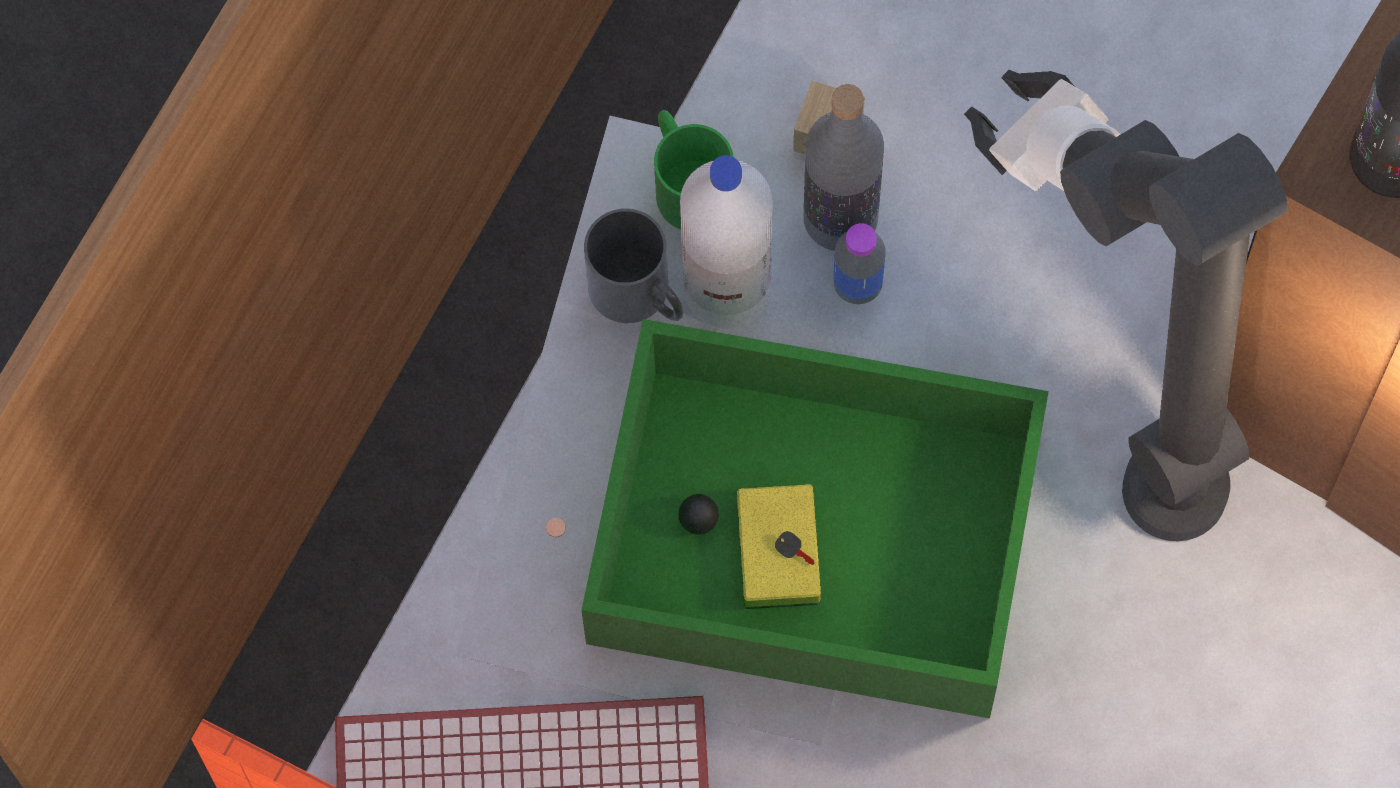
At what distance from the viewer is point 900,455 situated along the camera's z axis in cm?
402.1

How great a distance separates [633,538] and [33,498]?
59.3cm

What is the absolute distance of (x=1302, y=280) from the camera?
3570 mm

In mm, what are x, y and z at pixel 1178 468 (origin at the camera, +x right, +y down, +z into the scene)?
(453, 71, 3837)

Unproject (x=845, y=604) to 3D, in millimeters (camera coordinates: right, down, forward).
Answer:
(142, 206, 3971)

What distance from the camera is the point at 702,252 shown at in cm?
388.8

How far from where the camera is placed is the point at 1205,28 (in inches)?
164.32

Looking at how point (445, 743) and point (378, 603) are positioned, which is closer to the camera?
point (445, 743)

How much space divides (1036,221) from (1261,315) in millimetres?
460

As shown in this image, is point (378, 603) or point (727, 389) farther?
point (378, 603)

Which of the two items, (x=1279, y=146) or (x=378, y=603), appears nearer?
(x=1279, y=146)

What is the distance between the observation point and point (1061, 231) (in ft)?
13.458

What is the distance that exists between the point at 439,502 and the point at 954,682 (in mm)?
1175

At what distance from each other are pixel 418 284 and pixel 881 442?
95.1 cm

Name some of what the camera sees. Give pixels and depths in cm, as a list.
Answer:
- key (791, 547): 394.8 cm
- bottle (726, 242): 384.9 cm

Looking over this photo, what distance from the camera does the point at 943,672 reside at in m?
3.827

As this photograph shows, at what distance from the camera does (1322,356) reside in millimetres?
3694

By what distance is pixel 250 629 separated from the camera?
480.5 centimetres
